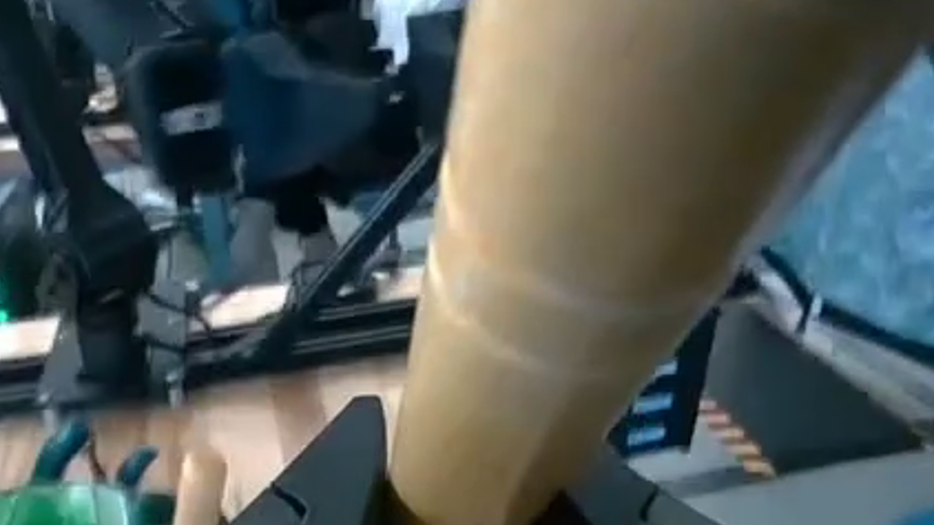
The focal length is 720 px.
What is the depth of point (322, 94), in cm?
29.0
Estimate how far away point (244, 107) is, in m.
0.308
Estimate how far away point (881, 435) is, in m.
2.062
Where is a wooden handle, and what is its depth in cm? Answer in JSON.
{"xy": [669, 83], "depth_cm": 3.7}
